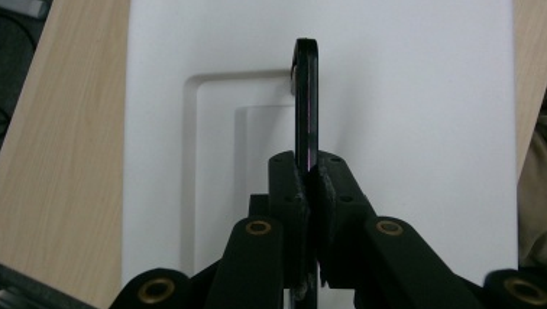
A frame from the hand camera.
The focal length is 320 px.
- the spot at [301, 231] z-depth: 80 mm
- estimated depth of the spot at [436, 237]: 178 mm
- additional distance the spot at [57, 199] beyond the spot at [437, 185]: 219 mm
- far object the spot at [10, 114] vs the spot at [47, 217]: the spot at [10, 114]
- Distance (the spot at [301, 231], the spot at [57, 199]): 427 mm
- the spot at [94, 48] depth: 409 mm
